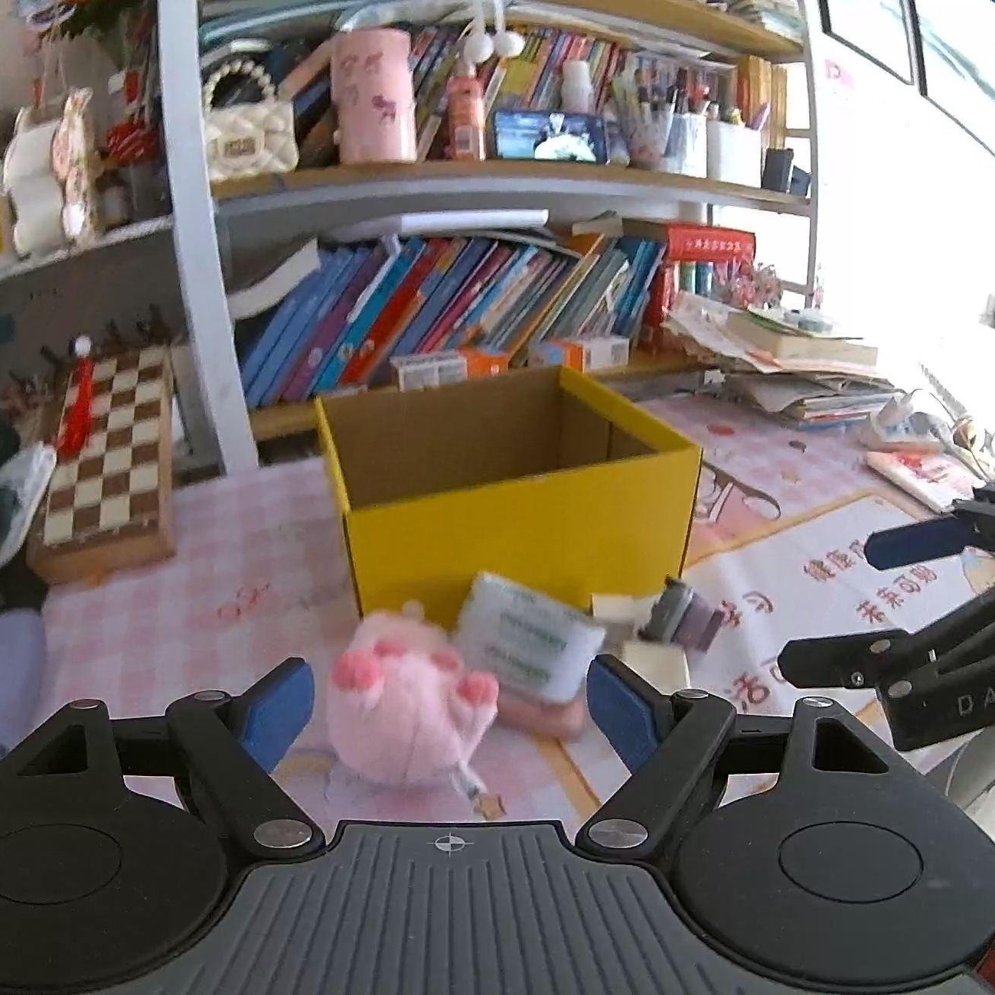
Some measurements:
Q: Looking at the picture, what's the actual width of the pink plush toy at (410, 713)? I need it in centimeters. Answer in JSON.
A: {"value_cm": 8.2}
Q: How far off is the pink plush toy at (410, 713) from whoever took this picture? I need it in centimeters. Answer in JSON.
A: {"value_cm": 25.6}
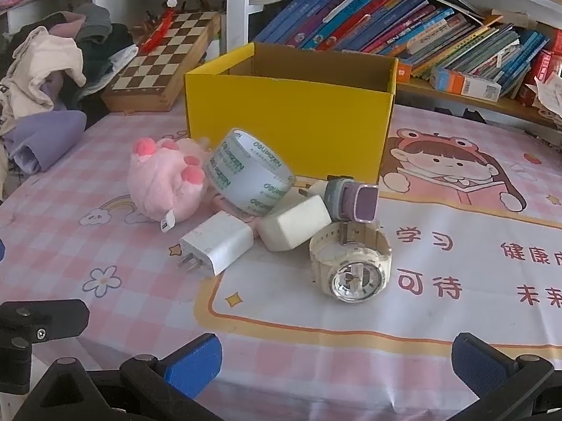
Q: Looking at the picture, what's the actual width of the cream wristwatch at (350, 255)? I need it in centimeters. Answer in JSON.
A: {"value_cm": 6.1}
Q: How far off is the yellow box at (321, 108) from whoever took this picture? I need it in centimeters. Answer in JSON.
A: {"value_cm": 35.2}
